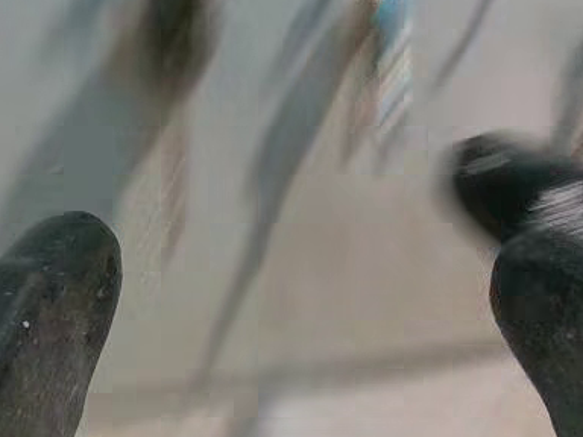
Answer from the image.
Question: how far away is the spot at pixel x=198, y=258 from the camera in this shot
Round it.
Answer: 19cm, roughly.

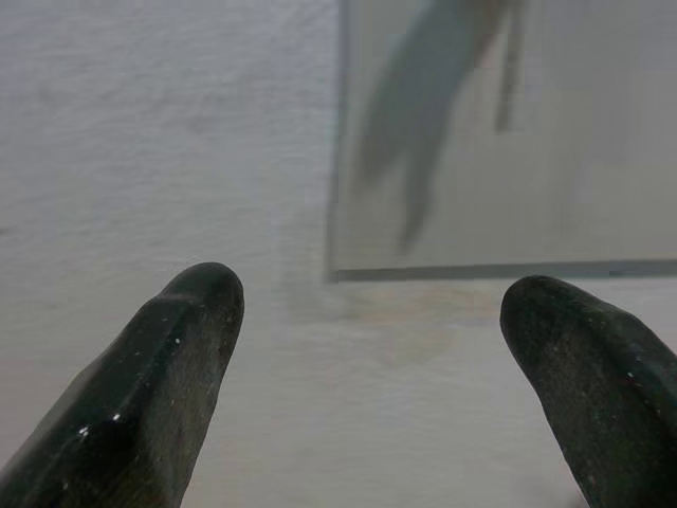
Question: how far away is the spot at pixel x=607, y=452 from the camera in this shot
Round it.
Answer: 7cm, roughly.

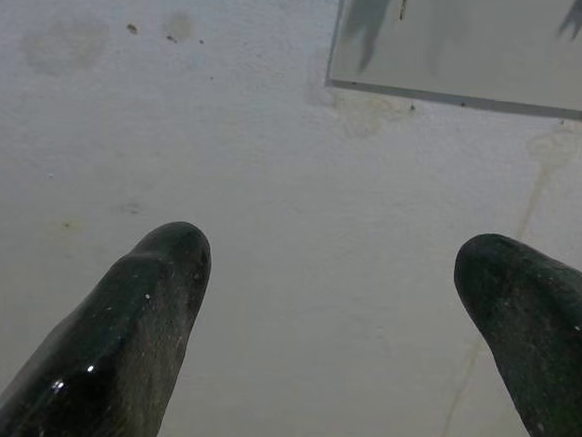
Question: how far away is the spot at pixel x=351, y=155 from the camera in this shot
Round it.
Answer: 43cm, roughly.

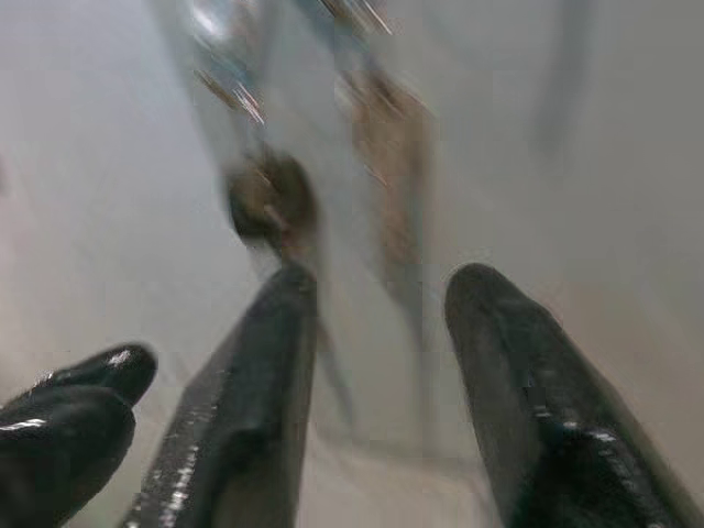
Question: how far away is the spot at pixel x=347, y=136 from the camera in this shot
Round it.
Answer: 15cm, roughly.

